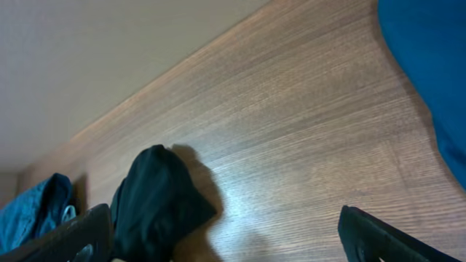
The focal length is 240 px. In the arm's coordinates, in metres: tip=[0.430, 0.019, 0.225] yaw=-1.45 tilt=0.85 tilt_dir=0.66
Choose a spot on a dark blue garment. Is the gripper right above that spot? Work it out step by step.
Dark blue garment: at (423, 24)
Spot straight below the gripper: (328, 203)
Gap right in the image ≈ 0.123 m
Gap up in the image ≈ 0.194 m
Image right, in the arm's axes = (cos(yaw), sin(yaw)) = (cos(-1.45), sin(-1.45)) = (0.121, -0.993)
Image up, in the arm's axes = (-sin(yaw), cos(yaw)) = (0.993, 0.121)
Move = gap right × image right + gap up × image up = 0.123 × (0.121, -0.993) + 0.194 × (0.993, 0.121) = (0.208, -0.099) m
Goal = tip + move = (0.430, 0.019) + (0.208, -0.099) = (0.638, -0.080) m
Distance to move = √(0.208² + (-0.099)²) = 0.230 m
Lined up (within 0.02 m)? 0.230 ≥ 0.02, so no
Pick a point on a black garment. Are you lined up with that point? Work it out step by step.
Black garment: at (161, 208)
Spot straight below the gripper: (328, 203)
Gap right in the image ≈ -0.217 m
Gap up in the image ≈ -0.008 m
Image right, in the arm's axes = (cos(yaw), sin(yaw)) = (cos(-1.45), sin(-1.45)) = (0.121, -0.993)
Image up, in the arm's axes = (-sin(yaw), cos(yaw)) = (0.993, 0.121)
Move = gap right × image right + gap up × image up = -0.217 × (0.121, -0.993) + (-0.008) × (0.993, 0.121) = (-0.034, 0.215) m
Goal = tip + move = (0.430, 0.019) + (-0.034, 0.215) = (0.396, 0.234) m
Distance to move = √((-0.034)² + 0.215²) = 0.218 m
Lined up (within 0.02 m)? 0.218 ≥ 0.02, so no
